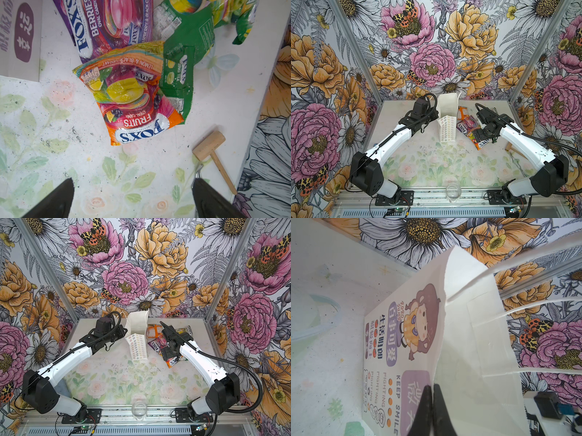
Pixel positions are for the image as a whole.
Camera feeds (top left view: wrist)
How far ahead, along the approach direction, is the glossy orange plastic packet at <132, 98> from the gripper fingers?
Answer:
Around 9.6cm.
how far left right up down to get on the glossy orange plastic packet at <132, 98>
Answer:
Right 0.1cm; up 3.2cm.
